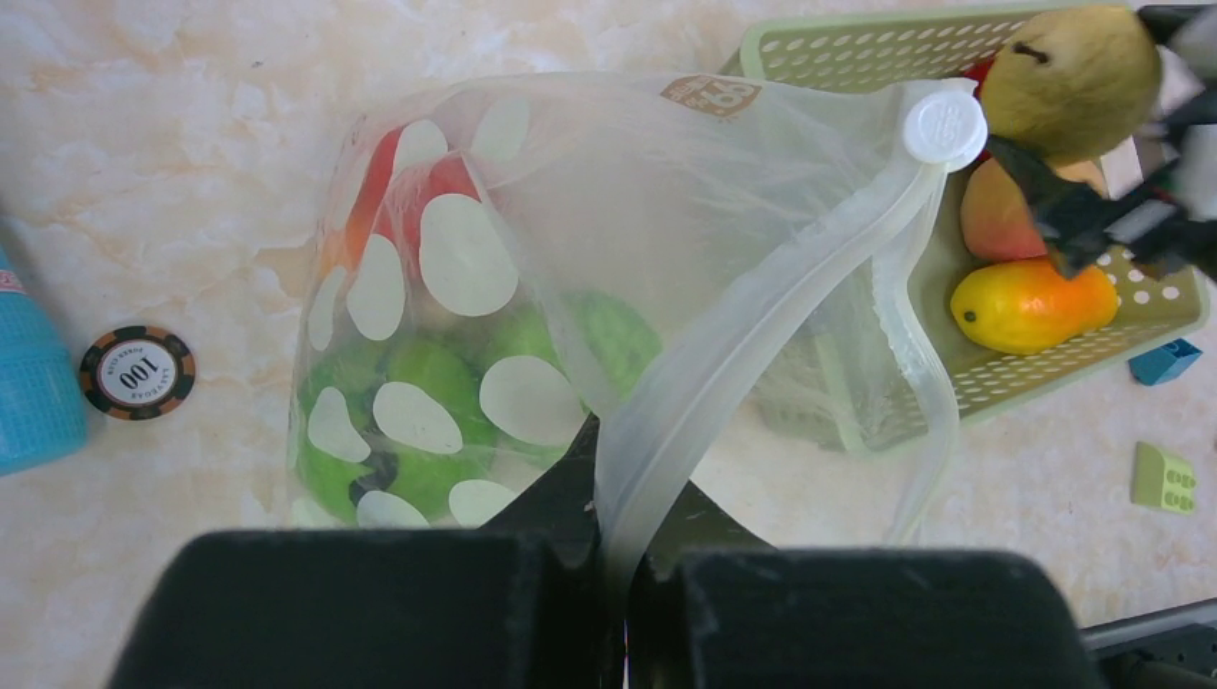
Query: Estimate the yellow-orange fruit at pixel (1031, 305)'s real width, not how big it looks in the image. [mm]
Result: I'd estimate 56 millimetres.
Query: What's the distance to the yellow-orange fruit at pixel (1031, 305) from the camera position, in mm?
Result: That's 370 millimetres.
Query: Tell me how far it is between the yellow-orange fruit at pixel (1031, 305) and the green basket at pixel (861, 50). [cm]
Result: Straight line: 18 centimetres.
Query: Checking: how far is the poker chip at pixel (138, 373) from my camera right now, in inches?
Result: The camera is 10 inches from the poker chip at pixel (138, 373).
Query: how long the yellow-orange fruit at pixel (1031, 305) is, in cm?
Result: It comes to about 11 centimetres.
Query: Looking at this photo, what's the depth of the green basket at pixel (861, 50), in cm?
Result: 33 centimetres.
